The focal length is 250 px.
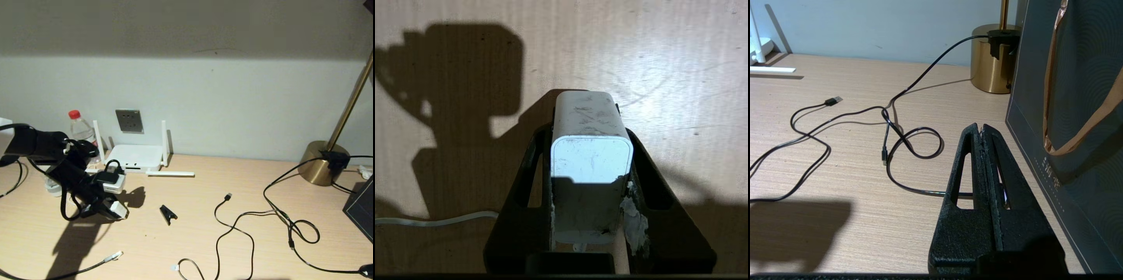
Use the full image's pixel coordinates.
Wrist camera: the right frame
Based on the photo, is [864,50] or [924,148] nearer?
[924,148]

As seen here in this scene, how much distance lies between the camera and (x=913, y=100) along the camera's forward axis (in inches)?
20.91

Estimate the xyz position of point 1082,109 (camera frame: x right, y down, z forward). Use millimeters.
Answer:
(145, -31, 236)

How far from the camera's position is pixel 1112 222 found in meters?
0.218

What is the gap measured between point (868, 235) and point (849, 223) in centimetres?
3.2

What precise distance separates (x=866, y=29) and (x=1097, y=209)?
606 millimetres

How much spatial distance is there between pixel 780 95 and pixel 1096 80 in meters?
0.587

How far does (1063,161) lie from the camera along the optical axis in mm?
290

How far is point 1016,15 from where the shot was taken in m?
0.530

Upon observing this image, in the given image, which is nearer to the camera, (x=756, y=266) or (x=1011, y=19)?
(x=756, y=266)

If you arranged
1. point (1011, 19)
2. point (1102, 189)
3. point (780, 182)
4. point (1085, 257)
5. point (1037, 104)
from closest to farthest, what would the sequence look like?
point (1102, 189), point (1085, 257), point (1037, 104), point (780, 182), point (1011, 19)

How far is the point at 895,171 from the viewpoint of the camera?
0.394 metres

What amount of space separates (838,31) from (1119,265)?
2.301 ft

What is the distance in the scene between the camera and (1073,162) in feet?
0.885

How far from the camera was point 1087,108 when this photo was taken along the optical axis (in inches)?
9.06

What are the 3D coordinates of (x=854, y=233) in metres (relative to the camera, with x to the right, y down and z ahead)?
(-0.101, 0.116, 0.319)

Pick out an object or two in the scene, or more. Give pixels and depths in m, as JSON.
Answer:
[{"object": "dark paper bag", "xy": [1117, 135], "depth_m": 0.198}]

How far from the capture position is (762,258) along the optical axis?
30.3 centimetres
